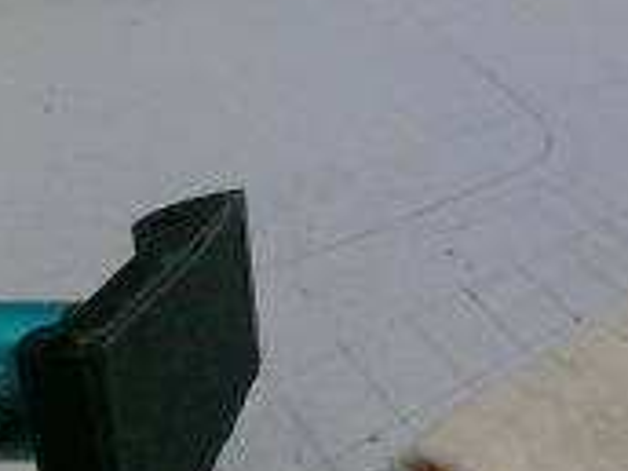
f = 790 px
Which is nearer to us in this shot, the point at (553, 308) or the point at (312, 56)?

the point at (553, 308)

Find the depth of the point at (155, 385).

about 76 mm

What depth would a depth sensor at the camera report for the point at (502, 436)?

about 161 mm

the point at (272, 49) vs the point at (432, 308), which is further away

the point at (272, 49)

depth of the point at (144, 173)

about 242 mm

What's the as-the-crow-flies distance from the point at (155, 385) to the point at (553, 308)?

about 153 mm

